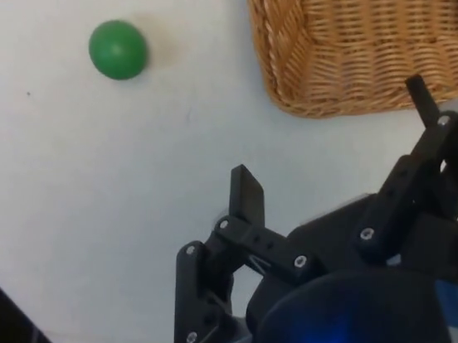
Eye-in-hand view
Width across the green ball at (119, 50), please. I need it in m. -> 0.043
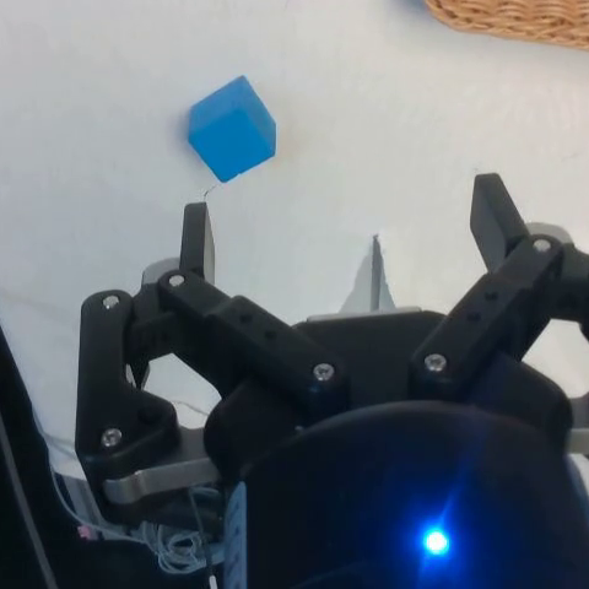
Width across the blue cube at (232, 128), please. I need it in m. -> 0.065
